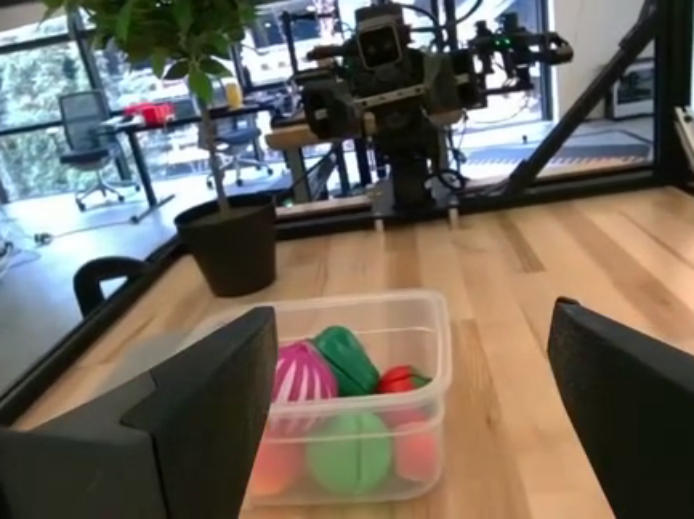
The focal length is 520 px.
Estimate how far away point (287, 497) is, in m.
0.298
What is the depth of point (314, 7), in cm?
414.7
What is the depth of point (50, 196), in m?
4.629
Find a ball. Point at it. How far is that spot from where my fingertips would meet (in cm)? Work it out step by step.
Where the fingertips would meet: at (408, 327), depth: about 11.0 cm
Ball: at (350, 446), depth: about 27.4 cm
Ahead = object depth - fingertip depth = 27.4 - 11.0 = 16.4 cm
Right of the fingertips: about -1.6 cm
Down from the fingertips: about 9.2 cm
Distance = sqrt(ahead^2 + right^2 + down^2) = sqrt(16.4^2 + (-1.6)^2 + 9.2^2) = 18.9 cm
